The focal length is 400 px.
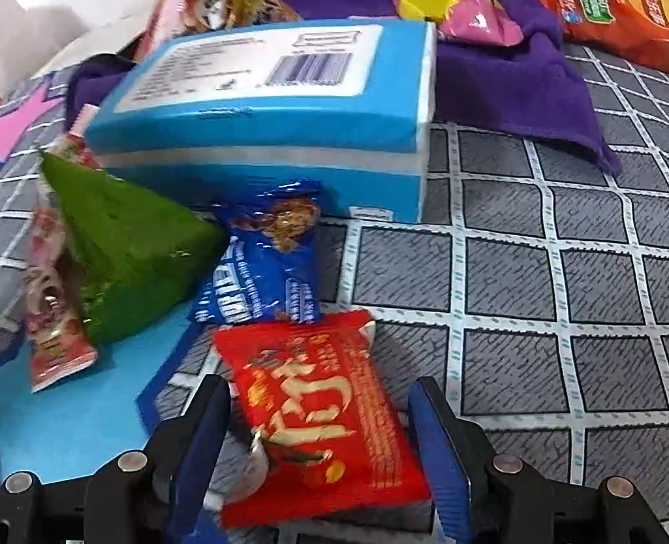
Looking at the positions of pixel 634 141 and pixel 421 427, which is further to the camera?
pixel 634 141

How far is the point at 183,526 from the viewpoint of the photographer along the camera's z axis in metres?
0.064

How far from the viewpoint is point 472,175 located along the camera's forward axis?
0.585 feet

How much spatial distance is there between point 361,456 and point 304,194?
10.0cm

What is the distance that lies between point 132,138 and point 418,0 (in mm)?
226

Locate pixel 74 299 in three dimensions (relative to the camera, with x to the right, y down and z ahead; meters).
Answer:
(-0.107, 0.011, 0.141)

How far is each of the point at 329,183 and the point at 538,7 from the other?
23.9 cm

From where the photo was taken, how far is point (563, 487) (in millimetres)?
66

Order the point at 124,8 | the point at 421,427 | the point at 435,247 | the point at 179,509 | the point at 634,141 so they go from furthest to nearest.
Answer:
the point at 124,8 > the point at 634,141 > the point at 435,247 > the point at 421,427 > the point at 179,509

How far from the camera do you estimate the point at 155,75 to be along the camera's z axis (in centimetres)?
16.3

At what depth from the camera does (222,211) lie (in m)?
0.167

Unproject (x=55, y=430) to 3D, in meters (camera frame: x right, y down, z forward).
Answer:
(-0.109, 0.062, 0.121)

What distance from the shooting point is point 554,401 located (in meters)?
0.113

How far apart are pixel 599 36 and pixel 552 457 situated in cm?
32.6

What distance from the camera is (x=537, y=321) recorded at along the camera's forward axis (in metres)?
0.133

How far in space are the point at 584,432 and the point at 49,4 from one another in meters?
0.845

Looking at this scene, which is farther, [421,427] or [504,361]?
[504,361]

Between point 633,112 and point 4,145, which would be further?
point 4,145

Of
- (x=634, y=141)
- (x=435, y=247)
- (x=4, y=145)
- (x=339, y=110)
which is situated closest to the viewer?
(x=339, y=110)

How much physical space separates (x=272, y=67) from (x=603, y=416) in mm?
177

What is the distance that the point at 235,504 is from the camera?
0.288 feet

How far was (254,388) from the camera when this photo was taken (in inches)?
4.07

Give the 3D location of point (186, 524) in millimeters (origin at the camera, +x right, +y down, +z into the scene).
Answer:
(-29, 51, 65)
